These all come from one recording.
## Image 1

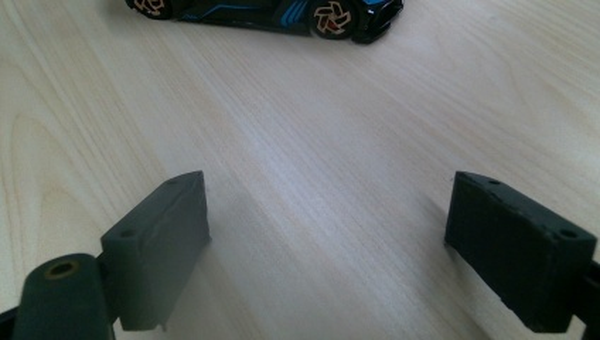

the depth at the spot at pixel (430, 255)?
3.9 in.
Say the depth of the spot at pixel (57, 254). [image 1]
3.9 in.
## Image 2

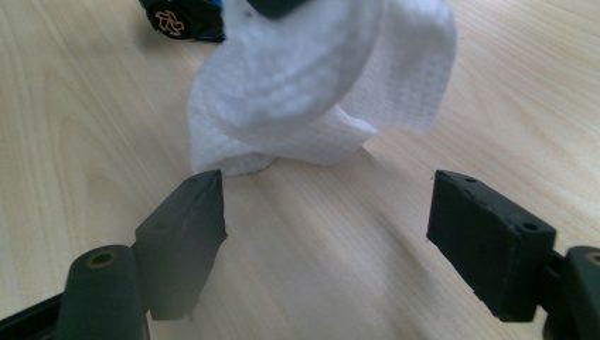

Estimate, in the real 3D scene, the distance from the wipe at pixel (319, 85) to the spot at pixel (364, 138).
1.6 in.
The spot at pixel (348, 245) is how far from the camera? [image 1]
4.0 in.
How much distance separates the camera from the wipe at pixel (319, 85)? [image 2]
3.6 in.
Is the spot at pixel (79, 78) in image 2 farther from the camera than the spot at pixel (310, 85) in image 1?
Yes.
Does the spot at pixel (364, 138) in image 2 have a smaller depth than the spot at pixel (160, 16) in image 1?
Yes.
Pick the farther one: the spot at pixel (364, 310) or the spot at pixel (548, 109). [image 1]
The spot at pixel (548, 109).
